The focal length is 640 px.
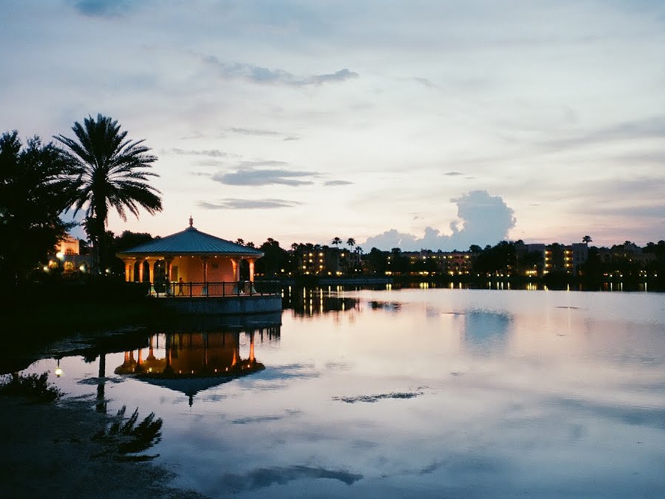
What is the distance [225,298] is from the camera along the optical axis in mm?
41834

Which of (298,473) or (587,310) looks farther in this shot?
(587,310)

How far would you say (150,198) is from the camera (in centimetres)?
4515

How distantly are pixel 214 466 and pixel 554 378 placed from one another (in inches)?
517

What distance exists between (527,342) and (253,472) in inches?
886

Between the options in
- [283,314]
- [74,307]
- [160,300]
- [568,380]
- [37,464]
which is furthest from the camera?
[283,314]

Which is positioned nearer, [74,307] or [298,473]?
[298,473]

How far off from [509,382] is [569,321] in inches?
1060

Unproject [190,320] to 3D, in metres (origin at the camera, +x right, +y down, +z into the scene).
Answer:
(-8.40, 4.22, 37.56)

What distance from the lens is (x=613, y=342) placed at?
30.3 metres

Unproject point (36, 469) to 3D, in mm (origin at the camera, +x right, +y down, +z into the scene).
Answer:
(-4297, 3189, 9157)

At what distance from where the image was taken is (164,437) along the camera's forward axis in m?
11.6

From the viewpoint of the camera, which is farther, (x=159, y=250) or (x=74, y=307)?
(x=159, y=250)

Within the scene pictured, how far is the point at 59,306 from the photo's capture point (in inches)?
1275

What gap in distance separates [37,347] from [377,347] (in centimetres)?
1350

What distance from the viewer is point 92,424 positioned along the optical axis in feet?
39.7

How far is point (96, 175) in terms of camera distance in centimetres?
4396

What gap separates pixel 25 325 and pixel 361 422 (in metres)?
19.3

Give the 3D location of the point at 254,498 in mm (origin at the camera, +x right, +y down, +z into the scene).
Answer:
(-1084, 3466, 8839)

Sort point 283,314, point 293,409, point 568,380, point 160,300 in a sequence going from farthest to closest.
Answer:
point 283,314
point 160,300
point 568,380
point 293,409

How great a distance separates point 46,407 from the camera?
13403 millimetres

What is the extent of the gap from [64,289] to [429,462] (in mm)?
29729

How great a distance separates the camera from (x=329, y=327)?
37.3 m
